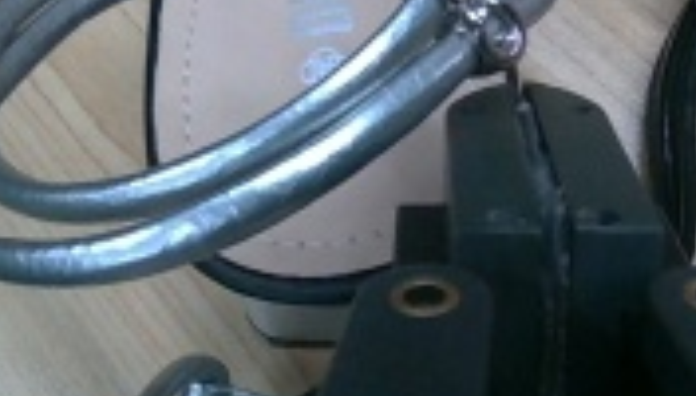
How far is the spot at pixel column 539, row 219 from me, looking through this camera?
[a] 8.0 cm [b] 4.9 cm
a
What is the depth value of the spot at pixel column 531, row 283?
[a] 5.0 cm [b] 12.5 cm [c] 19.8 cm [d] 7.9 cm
d
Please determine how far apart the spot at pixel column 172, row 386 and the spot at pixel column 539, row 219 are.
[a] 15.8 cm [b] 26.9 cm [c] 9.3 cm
c
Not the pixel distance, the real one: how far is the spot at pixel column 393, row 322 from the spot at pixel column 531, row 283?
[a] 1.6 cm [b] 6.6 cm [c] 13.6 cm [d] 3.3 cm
a
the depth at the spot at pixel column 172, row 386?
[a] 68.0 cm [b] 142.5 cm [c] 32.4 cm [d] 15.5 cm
d
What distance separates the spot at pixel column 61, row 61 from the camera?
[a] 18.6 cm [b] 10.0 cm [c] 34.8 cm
a
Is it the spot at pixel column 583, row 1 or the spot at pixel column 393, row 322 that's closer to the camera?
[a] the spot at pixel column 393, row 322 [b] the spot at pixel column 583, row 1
a
